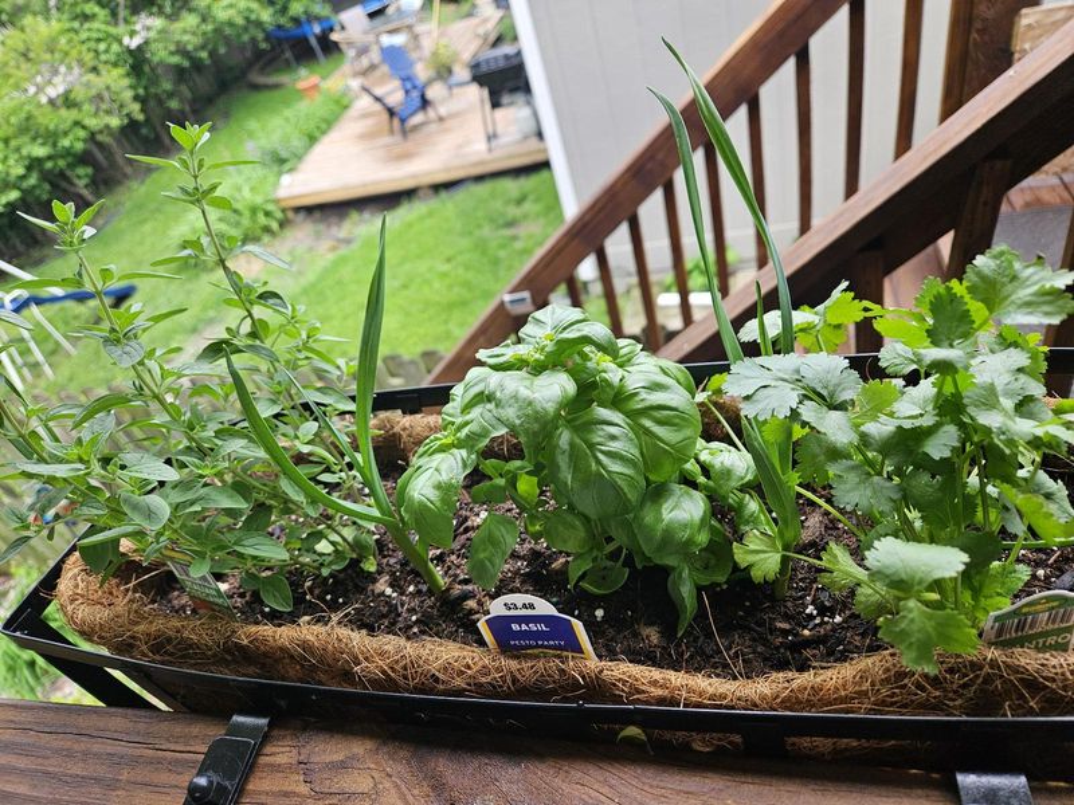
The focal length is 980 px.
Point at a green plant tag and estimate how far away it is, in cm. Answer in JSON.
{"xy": [202, 588], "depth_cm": 61.0}
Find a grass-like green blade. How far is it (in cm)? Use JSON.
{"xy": [368, 411], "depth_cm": 53.0}
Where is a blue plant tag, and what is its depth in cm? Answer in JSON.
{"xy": [533, 628], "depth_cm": 52.7}
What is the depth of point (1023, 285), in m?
0.452
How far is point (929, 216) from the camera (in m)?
0.730
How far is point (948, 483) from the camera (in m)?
0.464
